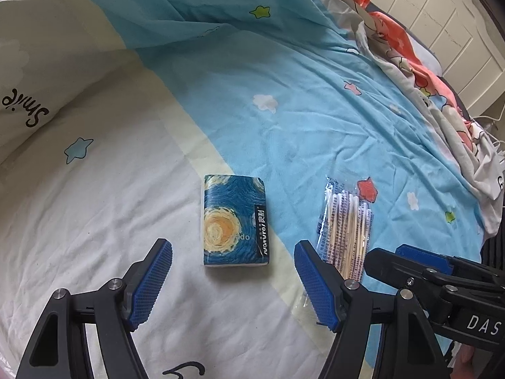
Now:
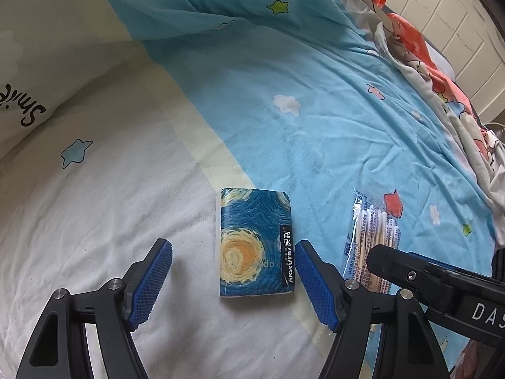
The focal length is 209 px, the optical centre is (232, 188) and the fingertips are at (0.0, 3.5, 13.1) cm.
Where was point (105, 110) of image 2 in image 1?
[103, 111]
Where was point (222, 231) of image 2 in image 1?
[205, 210]
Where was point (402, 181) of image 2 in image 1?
[377, 169]
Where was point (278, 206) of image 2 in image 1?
[253, 189]
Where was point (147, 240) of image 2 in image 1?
[141, 223]
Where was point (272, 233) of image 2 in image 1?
[248, 211]
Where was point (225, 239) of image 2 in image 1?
[207, 215]
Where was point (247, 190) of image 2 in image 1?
[226, 176]
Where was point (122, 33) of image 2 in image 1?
[117, 42]
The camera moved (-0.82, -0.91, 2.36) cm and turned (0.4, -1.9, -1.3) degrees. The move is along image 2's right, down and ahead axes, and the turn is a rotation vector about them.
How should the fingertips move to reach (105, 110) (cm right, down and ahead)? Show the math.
Same point in image 1: (103, 111)
Lens distortion: too large to triangulate
Estimated depth ≈ 16.0 cm
Right of the camera ≈ -12.0 cm
Down from the camera ≈ -7.3 cm
From the fingertips = (right, down, depth) - fingertips = (-12.0, -7.3, 16.0) - (0.0, 3.5, 13.1) = (-12.0, -10.8, 2.9) cm
Between the fingers? no
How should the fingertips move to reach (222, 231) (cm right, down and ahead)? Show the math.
Same point in image 1: (205, 210)
Lens distortion: small
Corrected for the turn = (205, 210) rotated by (-0.4, 1.9, 1.3) degrees = (211, 211)
Parallax in y = 211 - 231 = -20 px
Pixels from centre = 211 - 188 = 23 px
Depth = (focal length × move down - pixels from centre × move ahead) / parallax = (209 × (-0.91) - 23 × 2.36) / (-20) = (-190.19 - 54.28) / (-20) = -244.47 / (-20) = 12.2 cm
Right of the camera = (x - centre x) × depth / focal length = (222 - 232) × 12.2 / 209 = -0.6 cm
Down from the camera = (y - centre y) × depth / focal length = (231 - 188) × 12.2 / 209 = 2.5 cm
From the fingertips = (right, down, depth) - fingertips = (-0.6, 2.5, 12.2) - (0.0, 3.5, 13.1) = (-0.6, -1.0, -0.9) cm
Between the fingers? maybe
